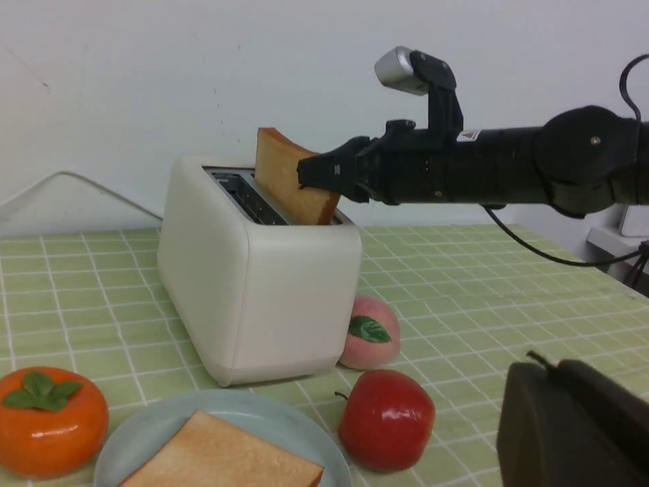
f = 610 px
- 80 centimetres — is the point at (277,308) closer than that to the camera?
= yes
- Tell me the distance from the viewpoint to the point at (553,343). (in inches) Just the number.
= 31.7
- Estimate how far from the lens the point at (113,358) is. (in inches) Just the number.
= 22.2
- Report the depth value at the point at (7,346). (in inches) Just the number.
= 21.5
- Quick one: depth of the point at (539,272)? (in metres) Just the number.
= 1.031
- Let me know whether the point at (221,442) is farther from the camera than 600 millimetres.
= no
